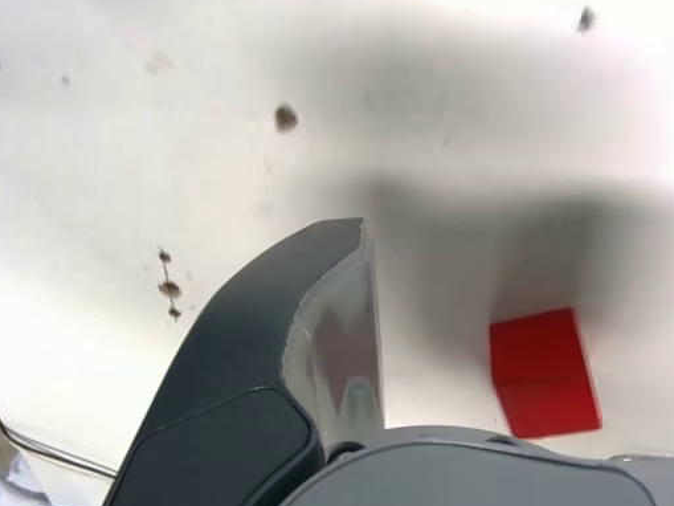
<question>Determine the length of the red cube at pixel column 544, row 371. Give it in centimeters. Answer in JSON.</question>
<answer>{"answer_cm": 5.4}</answer>
<question>Could a parallel gripper set to 7 centimetres close around the red cube at pixel column 544, row 371? Answer in JSON.</question>
<answer>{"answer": true}</answer>
